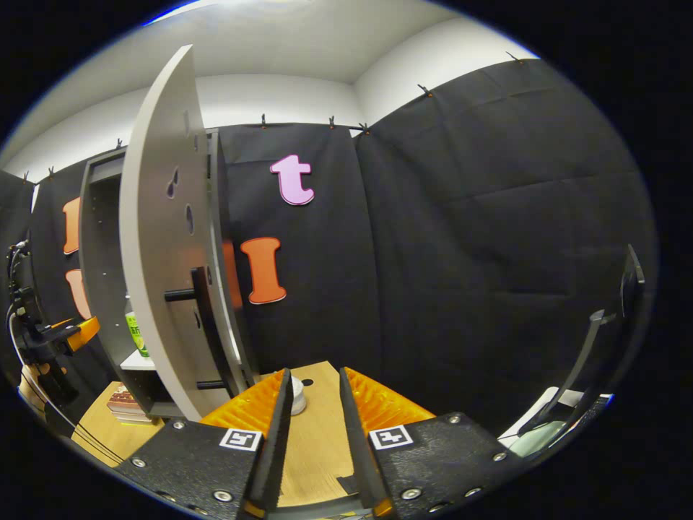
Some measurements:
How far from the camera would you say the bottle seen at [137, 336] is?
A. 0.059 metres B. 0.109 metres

B

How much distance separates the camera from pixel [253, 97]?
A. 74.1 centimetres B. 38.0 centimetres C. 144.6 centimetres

B

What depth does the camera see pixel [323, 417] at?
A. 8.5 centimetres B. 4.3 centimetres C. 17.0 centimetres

C

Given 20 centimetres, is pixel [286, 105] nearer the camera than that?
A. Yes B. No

B

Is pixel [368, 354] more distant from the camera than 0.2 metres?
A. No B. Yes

B

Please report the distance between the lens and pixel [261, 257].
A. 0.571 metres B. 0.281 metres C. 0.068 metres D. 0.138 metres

B

